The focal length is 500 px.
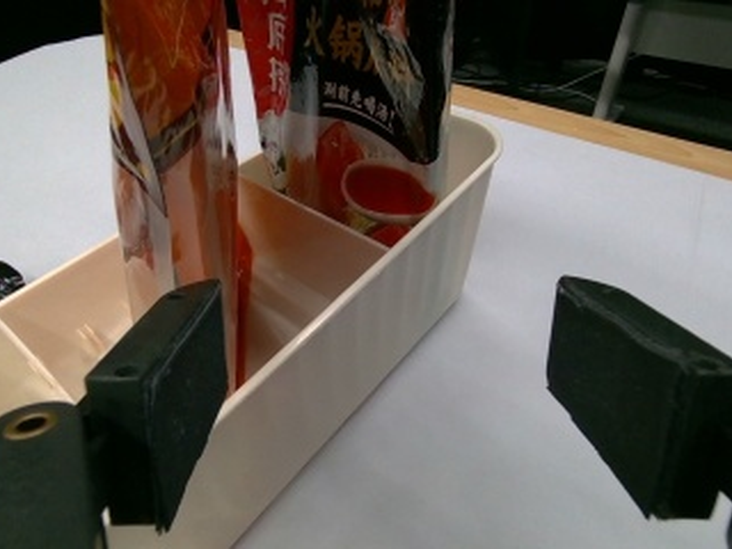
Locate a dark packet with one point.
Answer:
(353, 78)

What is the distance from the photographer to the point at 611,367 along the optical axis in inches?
3.16

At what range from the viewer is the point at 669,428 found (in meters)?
0.069

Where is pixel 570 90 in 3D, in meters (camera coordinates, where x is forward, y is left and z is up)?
(1.823, -0.739, 0.667)

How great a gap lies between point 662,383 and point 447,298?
17.4 cm

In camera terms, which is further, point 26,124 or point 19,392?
point 26,124

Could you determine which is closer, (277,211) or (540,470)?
(540,470)

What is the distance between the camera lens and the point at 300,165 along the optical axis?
0.244 metres

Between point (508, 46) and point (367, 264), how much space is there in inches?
73.28

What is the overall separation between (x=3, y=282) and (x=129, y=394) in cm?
27.1

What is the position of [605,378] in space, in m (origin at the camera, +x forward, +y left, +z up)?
(0.082, -0.039, -0.017)

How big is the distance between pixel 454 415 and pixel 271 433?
0.321ft

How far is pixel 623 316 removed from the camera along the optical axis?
0.080 meters

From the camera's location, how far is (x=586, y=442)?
0.213 meters

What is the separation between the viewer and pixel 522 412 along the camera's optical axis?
22.4 centimetres

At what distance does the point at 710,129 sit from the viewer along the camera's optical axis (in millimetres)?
1629

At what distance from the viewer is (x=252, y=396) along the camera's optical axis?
133mm

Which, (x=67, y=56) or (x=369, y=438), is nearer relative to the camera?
(x=369, y=438)
